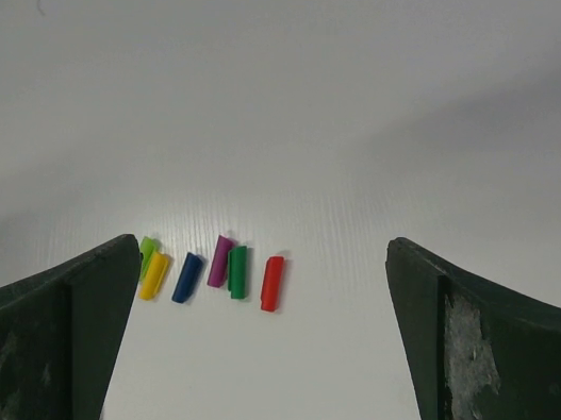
the surface at (359, 326) distance from lens = 297 millimeters.
depth reading for the surface at (212, 57) = 403 millimeters.
farther object (the surface at (560, 160) | the surface at (182, 296)) = The surface at (182, 296).
the surface at (155, 265) camera distance = 363 millimeters.
